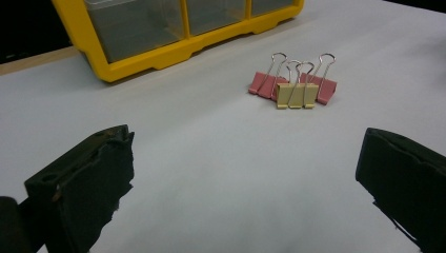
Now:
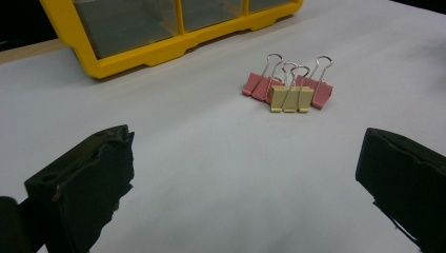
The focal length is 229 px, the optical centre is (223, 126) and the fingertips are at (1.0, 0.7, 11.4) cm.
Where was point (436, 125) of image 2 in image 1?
[439, 119]
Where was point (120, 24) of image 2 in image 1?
[129, 30]
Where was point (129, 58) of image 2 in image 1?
[138, 62]
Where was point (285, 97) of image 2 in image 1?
[291, 94]
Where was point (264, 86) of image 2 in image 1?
[270, 85]
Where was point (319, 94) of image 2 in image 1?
[323, 90]
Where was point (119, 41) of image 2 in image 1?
[128, 46]
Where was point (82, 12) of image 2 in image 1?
[95, 18]
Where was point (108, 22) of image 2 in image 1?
[118, 28]
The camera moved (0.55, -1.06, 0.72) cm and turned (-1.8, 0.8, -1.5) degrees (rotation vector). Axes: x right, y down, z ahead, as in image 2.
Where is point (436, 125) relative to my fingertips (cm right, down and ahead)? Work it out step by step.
Match in image 1: (439, 119)
Lens distortion: small
With the camera's turn undone = (439, 119) rotated by (1.8, -0.8, 1.5) degrees = (433, 117)
Shift in y = 117 - 125 = -8 px, too small to triangulate
Depth ≈ 24.5 cm
Right of the camera ≈ 23.0 cm
Down from the camera ≈ -0.1 cm
Offset = (right, down, depth) - fingertips = (23.0, -0.1, 24.5) - (1.0, 0.7, 11.4) = (22.0, -0.8, 13.1) cm
Would closing now pinch that exact spot? no
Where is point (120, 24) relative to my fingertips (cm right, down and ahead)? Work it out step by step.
Match in image 1: (129, 30)
Lens distortion: small
With the camera's turn undone = (129, 30) rotated by (1.8, -0.8, 1.5) degrees = (127, 18)
Shift in x = 127 - 120 = 7 px, too small to triangulate
Depth ≈ 26.9 cm
Right of the camera ≈ -12.2 cm
Down from the camera ≈ -12.1 cm
Offset = (right, down, depth) - fingertips = (-12.2, -12.1, 26.9) - (1.0, 0.7, 11.4) = (-13.2, -12.8, 15.5) cm
Would closing now pinch that exact spot? no
